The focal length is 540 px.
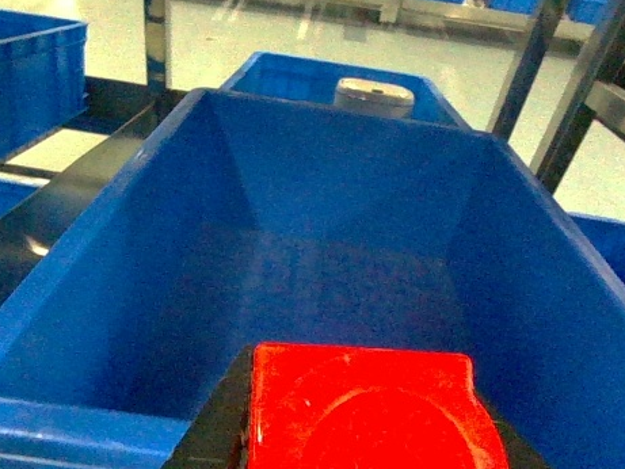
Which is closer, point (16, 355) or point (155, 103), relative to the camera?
point (16, 355)

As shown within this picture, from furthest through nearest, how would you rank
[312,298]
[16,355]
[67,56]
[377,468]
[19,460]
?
[67,56] → [312,298] → [16,355] → [19,460] → [377,468]

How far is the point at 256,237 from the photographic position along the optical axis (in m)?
0.679

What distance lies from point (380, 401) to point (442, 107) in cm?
83.9

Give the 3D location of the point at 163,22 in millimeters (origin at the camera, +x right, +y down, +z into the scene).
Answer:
(-268, -381, 962)

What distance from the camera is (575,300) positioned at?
0.396 meters

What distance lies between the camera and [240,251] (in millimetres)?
649

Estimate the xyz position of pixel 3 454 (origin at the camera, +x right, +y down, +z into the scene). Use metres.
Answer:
(-0.116, 0.083, 0.197)

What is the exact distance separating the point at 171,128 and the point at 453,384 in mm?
454

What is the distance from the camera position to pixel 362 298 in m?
0.608

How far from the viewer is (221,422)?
2.75 inches

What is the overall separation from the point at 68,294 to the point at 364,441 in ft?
0.855

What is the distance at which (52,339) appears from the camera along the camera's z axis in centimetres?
27.0

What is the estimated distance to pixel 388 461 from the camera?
2.56 inches

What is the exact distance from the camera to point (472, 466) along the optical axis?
0.209 feet

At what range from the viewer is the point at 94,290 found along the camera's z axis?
12.72 inches

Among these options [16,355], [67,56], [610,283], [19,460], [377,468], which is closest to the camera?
[377,468]

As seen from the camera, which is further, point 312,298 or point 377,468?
point 312,298

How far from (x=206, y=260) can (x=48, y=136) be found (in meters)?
0.498

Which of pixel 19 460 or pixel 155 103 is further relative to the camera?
pixel 155 103

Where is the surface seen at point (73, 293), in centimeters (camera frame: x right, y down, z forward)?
(-13.2, 3.3, 29.3)

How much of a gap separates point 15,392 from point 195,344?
26.7 cm

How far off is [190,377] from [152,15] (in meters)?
0.715
